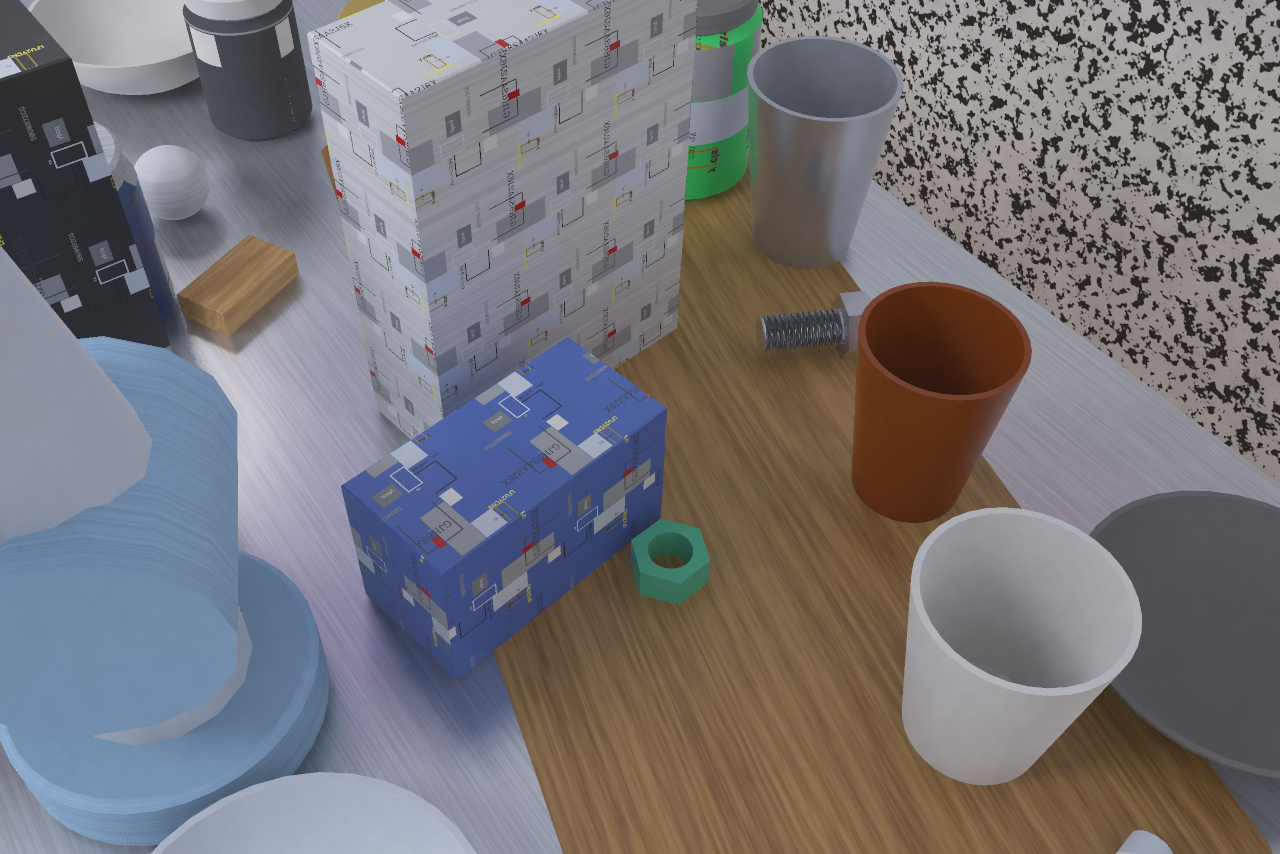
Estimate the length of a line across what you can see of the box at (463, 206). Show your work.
Physical span ≈ 16.6 cm
Edges: (343, 229), (686, 165)
Span in the image = √((686 - 343)² + (229 - 165)²) = 349 px
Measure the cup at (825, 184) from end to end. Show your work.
Physical span ≈ 12.6 cm
Edges: (825, 36), (825, 266)
Span in the image = 266 - 36 = 230 px
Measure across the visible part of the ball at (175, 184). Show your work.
Physical span ≈ 4.1 cm
Edges: (162, 145), (186, 216)
Span in the image = √((186 - 162)² + (216 - 145)²) = 75 px
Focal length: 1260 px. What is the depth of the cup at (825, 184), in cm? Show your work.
Depth = focal length × physical span / span in the image = 1260 × 12.6 / 230 = 69.0 cm
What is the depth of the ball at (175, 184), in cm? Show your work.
Depth = focal length × physical span / span in the image = 1260 × 4.1 / 75 = 68.9 cm
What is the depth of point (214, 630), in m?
0.41
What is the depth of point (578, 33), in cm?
50.6
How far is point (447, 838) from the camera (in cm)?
46.3
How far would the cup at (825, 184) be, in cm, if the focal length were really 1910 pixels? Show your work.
Depth = focal length × physical span / span in the image = 1910 × 12.6 / 230 = 104.6 cm
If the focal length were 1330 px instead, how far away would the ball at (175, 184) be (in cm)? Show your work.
Depth = focal length × physical span / span in the image = 1330 × 4.1 / 75 = 72.7 cm
